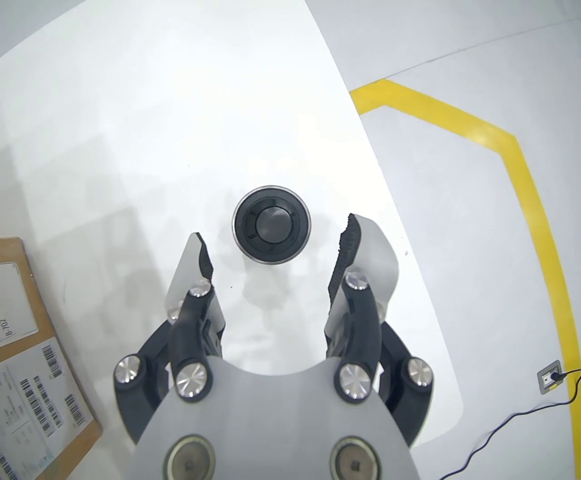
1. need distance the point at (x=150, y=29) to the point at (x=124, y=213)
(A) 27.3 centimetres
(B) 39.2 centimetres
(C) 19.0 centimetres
C
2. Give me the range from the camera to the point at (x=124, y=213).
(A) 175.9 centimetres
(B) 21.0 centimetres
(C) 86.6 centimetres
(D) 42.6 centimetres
B
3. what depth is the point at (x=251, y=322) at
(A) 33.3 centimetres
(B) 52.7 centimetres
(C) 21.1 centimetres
C
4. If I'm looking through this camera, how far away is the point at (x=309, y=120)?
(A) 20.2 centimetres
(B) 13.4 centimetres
A
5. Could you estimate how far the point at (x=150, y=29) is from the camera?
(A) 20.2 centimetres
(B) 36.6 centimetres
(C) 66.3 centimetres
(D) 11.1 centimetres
A
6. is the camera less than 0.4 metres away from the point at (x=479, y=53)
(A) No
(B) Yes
A
